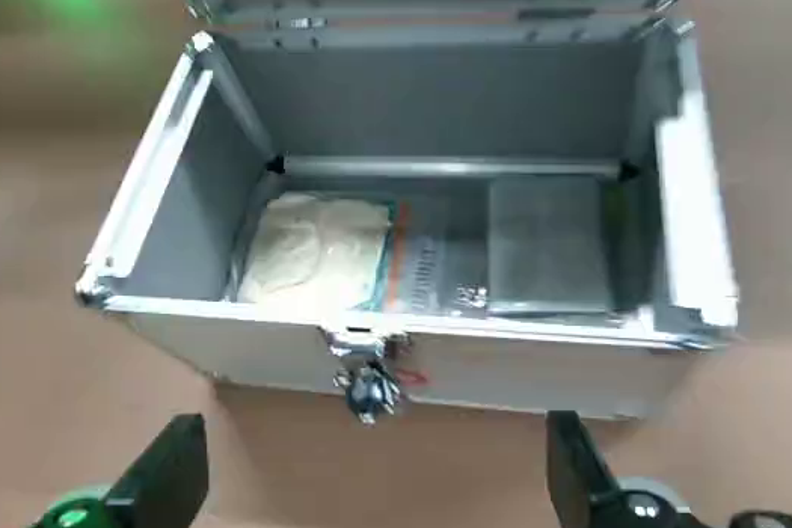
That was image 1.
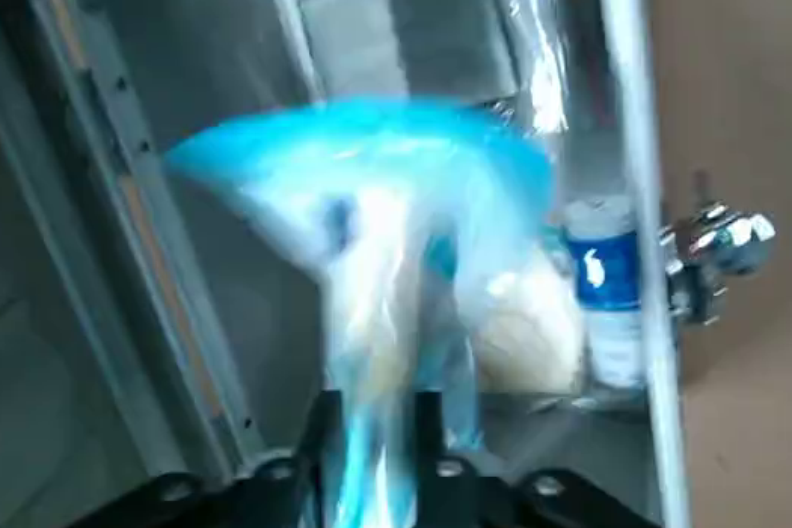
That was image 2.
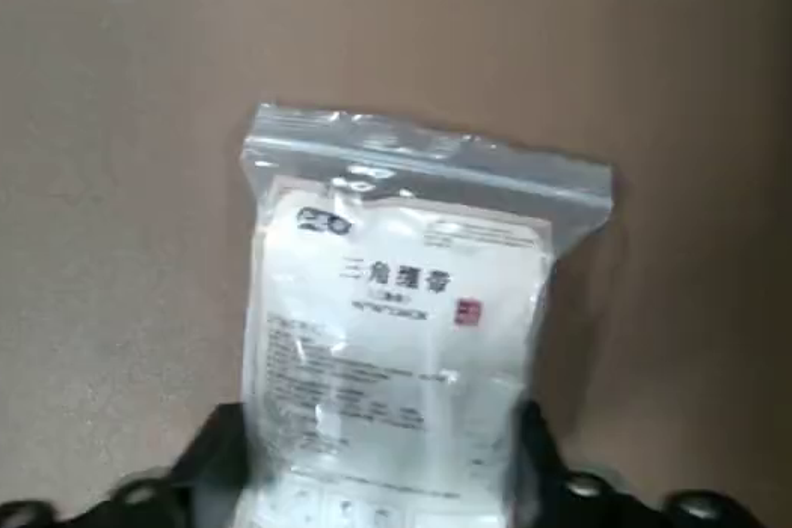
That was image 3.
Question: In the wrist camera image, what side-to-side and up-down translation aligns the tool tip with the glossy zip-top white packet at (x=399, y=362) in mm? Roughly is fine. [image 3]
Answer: Right 5 mm; up 23 mm.

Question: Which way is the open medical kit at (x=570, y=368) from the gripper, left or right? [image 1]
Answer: Right.

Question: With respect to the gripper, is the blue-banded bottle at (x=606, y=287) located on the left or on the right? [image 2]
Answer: Right.

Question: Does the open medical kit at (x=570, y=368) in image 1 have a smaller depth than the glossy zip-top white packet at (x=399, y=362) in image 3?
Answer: No.

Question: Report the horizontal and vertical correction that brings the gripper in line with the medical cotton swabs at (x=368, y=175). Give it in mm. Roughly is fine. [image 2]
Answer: Left 3 mm; up 64 mm.

